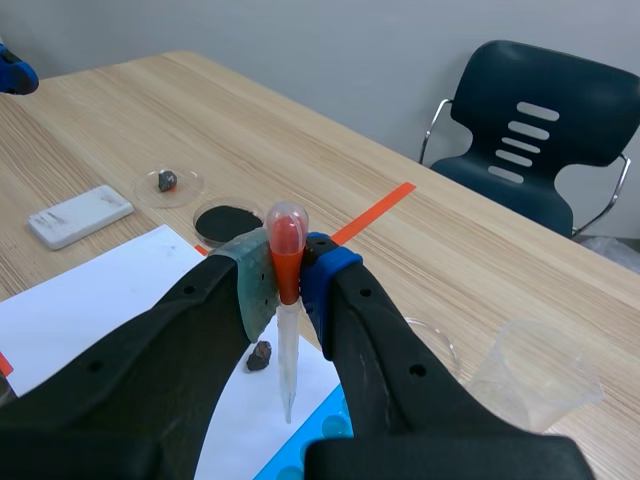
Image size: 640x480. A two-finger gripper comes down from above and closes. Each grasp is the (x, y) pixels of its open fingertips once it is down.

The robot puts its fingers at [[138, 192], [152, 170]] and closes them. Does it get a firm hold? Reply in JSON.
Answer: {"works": false, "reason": "misses"}

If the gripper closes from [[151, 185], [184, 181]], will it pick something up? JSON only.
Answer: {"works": true}

